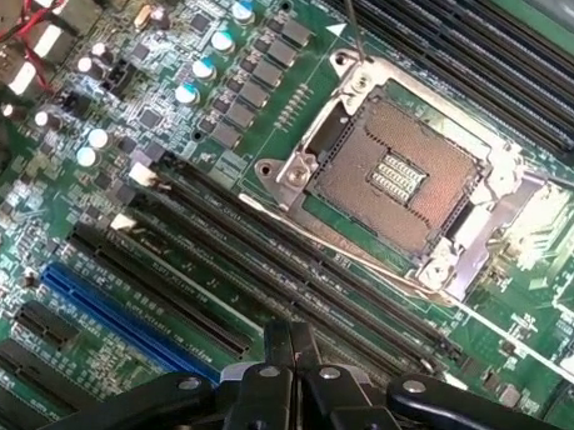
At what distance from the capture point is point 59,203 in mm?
206

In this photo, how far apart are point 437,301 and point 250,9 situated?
142mm

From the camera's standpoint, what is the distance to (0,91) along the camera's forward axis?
0.648 ft

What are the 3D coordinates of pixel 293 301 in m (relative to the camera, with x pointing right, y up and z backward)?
(0.002, -0.036, -0.206)

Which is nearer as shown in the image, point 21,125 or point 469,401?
point 469,401

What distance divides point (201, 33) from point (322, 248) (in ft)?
0.34

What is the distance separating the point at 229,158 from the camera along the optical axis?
0.21 m

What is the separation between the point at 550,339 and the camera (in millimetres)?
213

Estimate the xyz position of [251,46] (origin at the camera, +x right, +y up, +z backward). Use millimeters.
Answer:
(-15, 71, -205)

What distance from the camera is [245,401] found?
0.320 feet

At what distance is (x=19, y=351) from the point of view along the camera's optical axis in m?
0.20

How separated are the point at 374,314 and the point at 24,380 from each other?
15.0 cm

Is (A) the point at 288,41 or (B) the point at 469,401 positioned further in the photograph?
(A) the point at 288,41

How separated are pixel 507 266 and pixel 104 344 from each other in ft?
0.57

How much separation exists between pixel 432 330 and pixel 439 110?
0.298 ft

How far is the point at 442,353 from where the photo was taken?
0.686ft

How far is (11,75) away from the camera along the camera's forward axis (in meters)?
0.19

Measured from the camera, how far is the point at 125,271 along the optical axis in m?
0.20

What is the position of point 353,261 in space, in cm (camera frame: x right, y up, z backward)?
(2.7, -2.0, -21.0)

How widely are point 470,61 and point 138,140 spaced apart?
14.1cm
